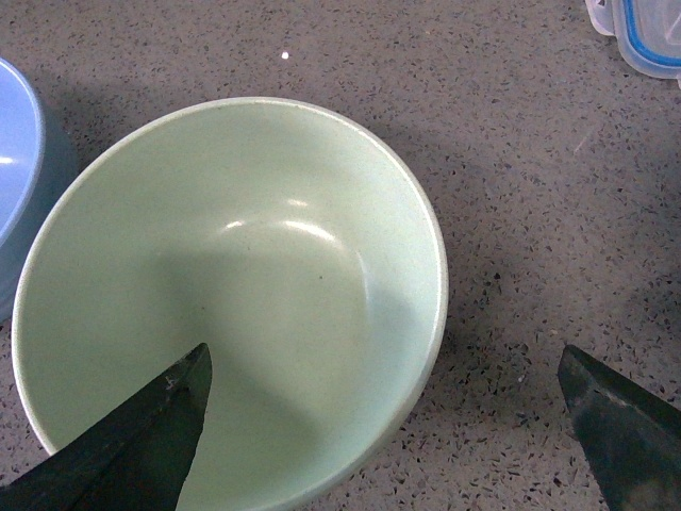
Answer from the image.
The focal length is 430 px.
1. How far into the scene is the surface at [156, 238], counting from the camera?
a. 13.4 inches
b. 6.7 inches
b
2. Need the camera-distance difference: the surface at [633, 77] minus the surface at [349, 389].
a. 0.8 inches
b. 0.4 inches
c. 1.6 inches
c
3. Report the depth value at the surface at [660, 192].
a. 3.7 inches
b. 7.3 inches
c. 1.0 inches
d. 1.9 inches
b
4. The surface at [499, 418] or the surface at [610, 458]: which one is farther away from the camera?
a. the surface at [610, 458]
b. the surface at [499, 418]
b
5. How far back from the lens is the surface at [644, 233]?
a. 7.1 inches
b. 3.4 inches
a
6. How far is the surface at [660, 192] from the surface at [156, 238]?
a. 18.5 inches
b. 3.9 inches
c. 8.5 inches
c
